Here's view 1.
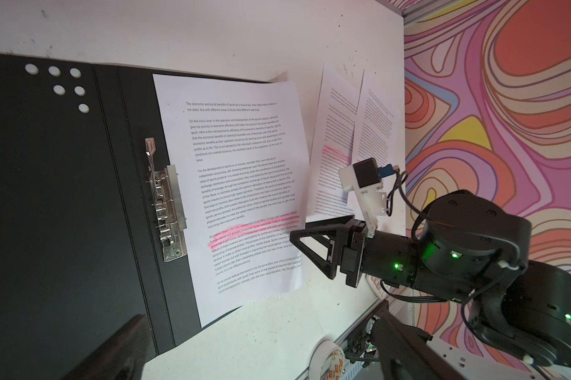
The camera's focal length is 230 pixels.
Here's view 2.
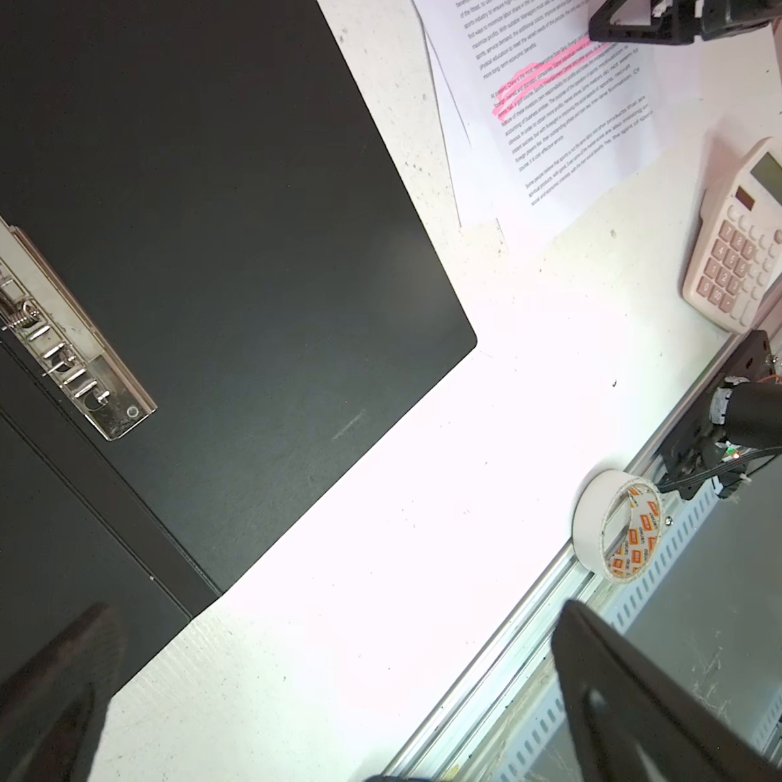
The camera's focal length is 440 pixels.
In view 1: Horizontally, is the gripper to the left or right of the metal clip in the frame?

Right.

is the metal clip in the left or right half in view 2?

Left.

